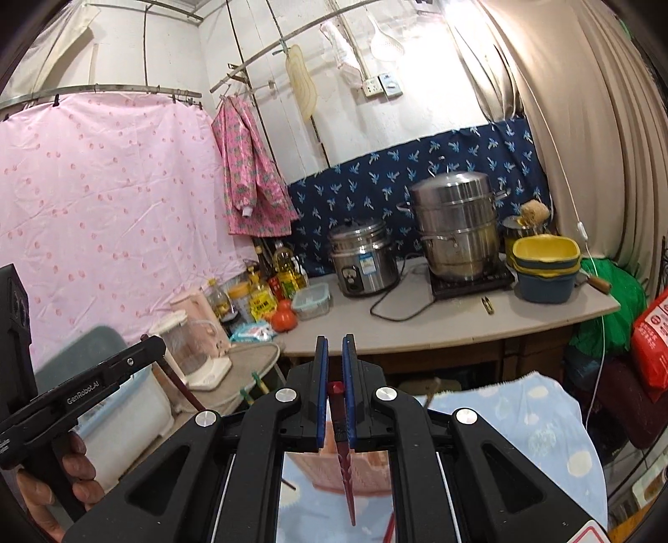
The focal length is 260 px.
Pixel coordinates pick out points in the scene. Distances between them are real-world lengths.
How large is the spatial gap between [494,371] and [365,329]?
50.8cm

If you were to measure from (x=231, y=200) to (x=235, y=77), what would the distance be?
0.737 m

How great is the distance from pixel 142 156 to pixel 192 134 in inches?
13.12

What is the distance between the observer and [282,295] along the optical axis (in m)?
1.117

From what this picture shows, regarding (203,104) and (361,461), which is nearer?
(361,461)

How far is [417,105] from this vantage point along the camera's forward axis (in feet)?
3.096

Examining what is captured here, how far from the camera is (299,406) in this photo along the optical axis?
0.071m

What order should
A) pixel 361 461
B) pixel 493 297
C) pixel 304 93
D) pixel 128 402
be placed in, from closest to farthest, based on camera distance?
pixel 361 461 < pixel 128 402 < pixel 493 297 < pixel 304 93

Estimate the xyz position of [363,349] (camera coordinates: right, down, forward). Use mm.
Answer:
(75, 187, 690)

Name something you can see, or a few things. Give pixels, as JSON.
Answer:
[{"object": "red patterned chopstick", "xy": [347, 476]}]

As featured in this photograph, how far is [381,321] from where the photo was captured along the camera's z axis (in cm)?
78.9

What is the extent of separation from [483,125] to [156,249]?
4.470 feet

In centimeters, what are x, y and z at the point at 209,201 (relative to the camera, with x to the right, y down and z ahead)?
(-58.8, -37.3, 106.4)

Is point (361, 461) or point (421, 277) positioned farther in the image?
point (421, 277)

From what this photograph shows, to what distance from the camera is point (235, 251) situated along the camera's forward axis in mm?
1173

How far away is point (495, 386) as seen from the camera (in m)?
0.445

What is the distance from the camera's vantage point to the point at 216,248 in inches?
43.27

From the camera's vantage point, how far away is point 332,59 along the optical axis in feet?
3.093
